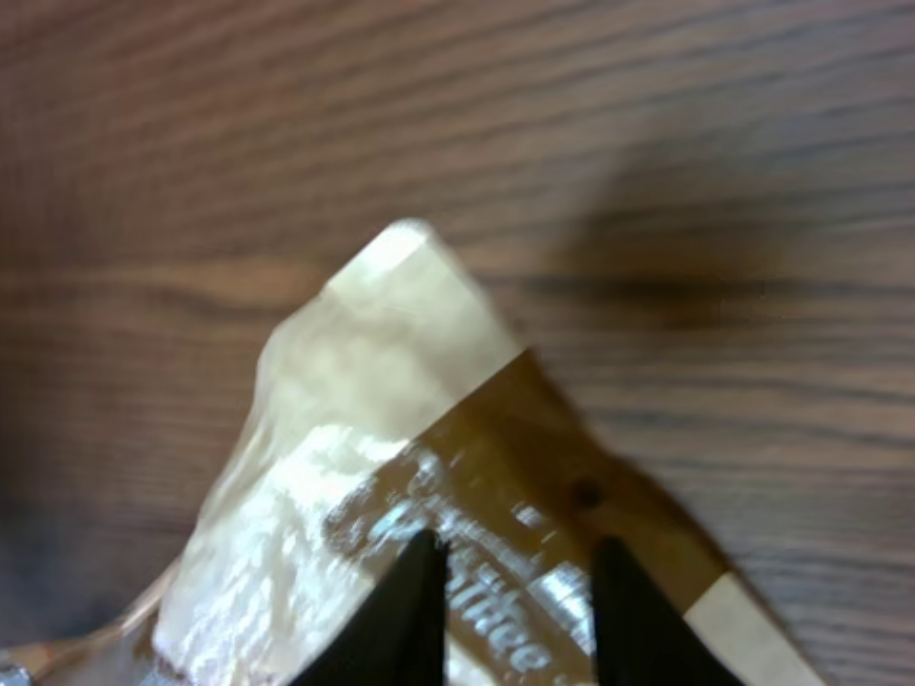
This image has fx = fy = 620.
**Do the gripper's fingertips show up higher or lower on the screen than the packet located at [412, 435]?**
Lower.

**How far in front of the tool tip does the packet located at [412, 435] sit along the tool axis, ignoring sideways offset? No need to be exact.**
52 mm.

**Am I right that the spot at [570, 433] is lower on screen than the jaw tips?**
No.

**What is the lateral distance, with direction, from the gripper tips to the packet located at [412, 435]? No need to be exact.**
Left 29 mm.

